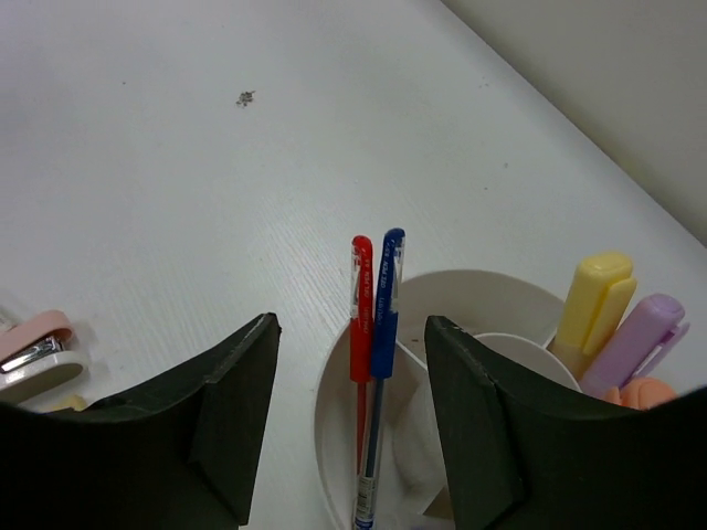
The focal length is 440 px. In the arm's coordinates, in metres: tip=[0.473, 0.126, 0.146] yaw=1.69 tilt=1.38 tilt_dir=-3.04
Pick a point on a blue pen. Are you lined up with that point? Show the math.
Blue pen: at (386, 299)
Where the gripper would land if it went straight down: (341, 369)
Error right in the picture: about 0.017 m
Error up in the picture: about 0.022 m
Picture right, in the arm's axes = (cos(yaw), sin(yaw)) = (cos(1.69), sin(1.69)) = (-0.119, 0.993)
Picture up, in the arm's axes = (-sin(yaw), cos(yaw)) = (-0.993, -0.119)
Move = error right * picture right + error up * picture up = 0.017 * (-0.119, 0.993) + 0.022 * (-0.993, -0.119) = (-0.024, 0.014) m
Goal = tip + move = (0.473, 0.126) + (-0.024, 0.014) = (0.449, 0.140) m
Length of the move = sqrt((-0.024)^2 + 0.014^2) = 0.028 m
Lined up (within 0.02 m)? 0.028 >= 0.02, so no
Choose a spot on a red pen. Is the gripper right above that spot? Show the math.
Red pen: at (361, 299)
Where the gripper would land if it went straight down: (341, 369)
Error right in the picture: about 0.007 m
Error up in the picture: about 0.023 m
Picture right, in the arm's axes = (cos(yaw), sin(yaw)) = (cos(1.69), sin(1.69)) = (-0.119, 0.993)
Picture up, in the arm's axes = (-sin(yaw), cos(yaw)) = (-0.993, -0.119)
Move = error right * picture right + error up * picture up = 0.007 * (-0.119, 0.993) + 0.023 * (-0.993, -0.119) = (-0.024, 0.004) m
Goal = tip + move = (0.473, 0.126) + (-0.024, 0.004) = (0.449, 0.130) m
Length of the move = sqrt((-0.024)^2 + 0.004^2) = 0.024 m
Lined up (within 0.02 m)? 0.024 >= 0.02, so no
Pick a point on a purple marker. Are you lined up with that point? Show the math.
Purple marker: at (641, 337)
Where the gripper would land if it went straight down: (341, 369)
Error right in the picture: about 0.116 m
Error up in the picture: about 0.004 m
Picture right, in the arm's axes = (cos(yaw), sin(yaw)) = (cos(1.69), sin(1.69)) = (-0.119, 0.993)
Picture up, in the arm's axes = (-sin(yaw), cos(yaw)) = (-0.993, -0.119)
Move = error right * picture right + error up * picture up = 0.116 * (-0.119, 0.993) + 0.004 * (-0.993, -0.119) = (-0.018, 0.115) m
Goal = tip + move = (0.473, 0.126) + (-0.018, 0.115) = (0.455, 0.241) m
Length of the move = sqrt((-0.018)^2 + 0.115^2) = 0.116 m
Lined up (within 0.02 m)? 0.116 >= 0.02, so no
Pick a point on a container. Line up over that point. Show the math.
Container: at (486, 282)
Where the gripper would land if it went straight down: (341, 369)
Error right in the picture: about 0.072 m
Error up in the picture: about 0.045 m
Picture right, in the arm's axes = (cos(yaw), sin(yaw)) = (cos(1.69), sin(1.69)) = (-0.119, 0.993)
Picture up, in the arm's axes = (-sin(yaw), cos(yaw)) = (-0.993, -0.119)
Move = error right * picture right + error up * picture up = 0.072 * (-0.119, 0.993) + 0.045 * (-0.993, -0.119) = (-0.053, 0.066) m
Goal = tip + move = (0.473, 0.126) + (-0.053, 0.066) = (0.420, 0.192) m
Length of the move = sqrt((-0.053)^2 + 0.066^2) = 0.085 m
Lined up before the move (within 0.02 m)? 0.085 >= 0.02, so no
